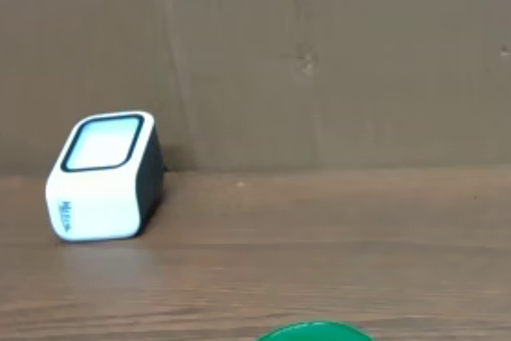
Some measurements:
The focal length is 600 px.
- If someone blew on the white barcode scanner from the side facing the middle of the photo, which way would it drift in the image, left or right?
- left
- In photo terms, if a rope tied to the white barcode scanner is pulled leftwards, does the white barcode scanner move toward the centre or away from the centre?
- away from the centre
